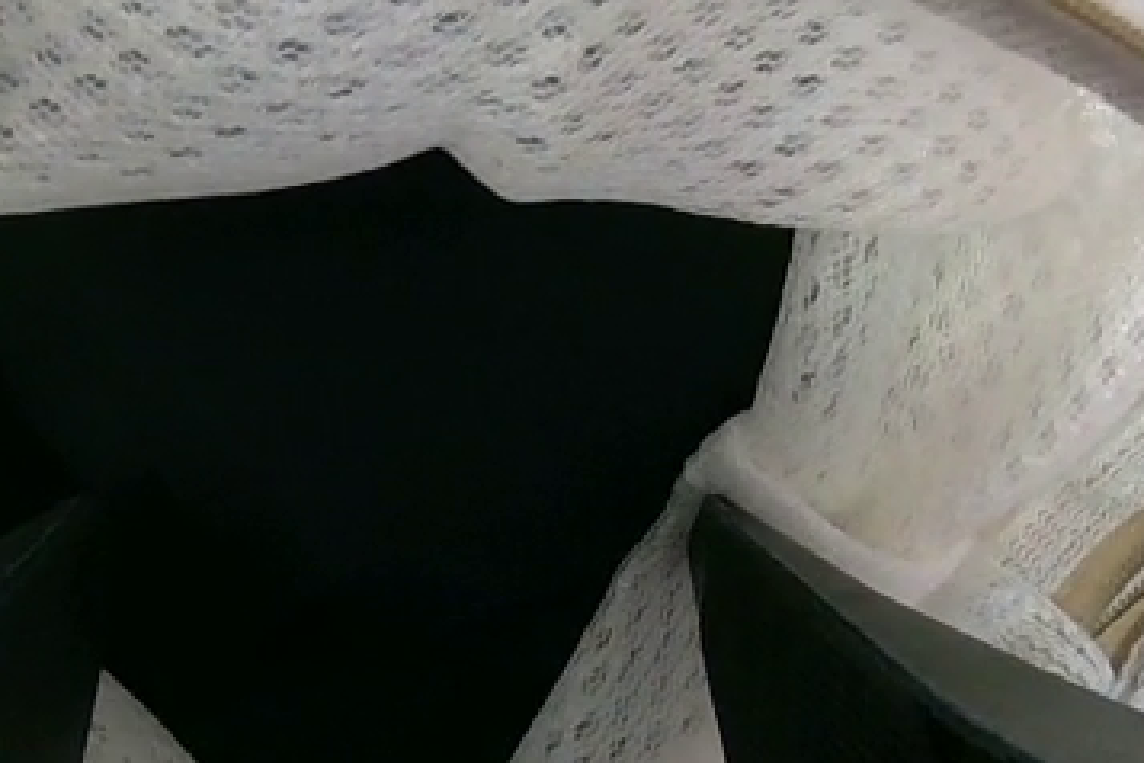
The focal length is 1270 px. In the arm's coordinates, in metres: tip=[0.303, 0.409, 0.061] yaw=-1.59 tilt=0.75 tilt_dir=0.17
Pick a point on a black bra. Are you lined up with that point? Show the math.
Black bra: at (315, 411)
Going straight down, the gripper lands at: (404, 468)
Gap right in the image ≈ -0.011 m
Gap up in the image ≈ 0.008 m
Image right, in the arm's axes = (cos(yaw), sin(yaw)) = (cos(-1.59), sin(-1.59)) = (-0.019, -1.000)
Image up, in the arm's axes = (-sin(yaw), cos(yaw)) = (1.000, -0.019)
Move = gap right × image right + gap up × image up = -0.011 × (-0.019, -1.000) + 0.008 × (1.000, -0.019) = (0.008, 0.011) m
Target = tip + move = (0.303, 0.409) + (0.008, 0.011) = (0.311, 0.420) m
Length of the move = √(0.008² + 0.011²) = 0.014 m
Lined up (within 0.02 m)? 0.014 < 0.02, so yes
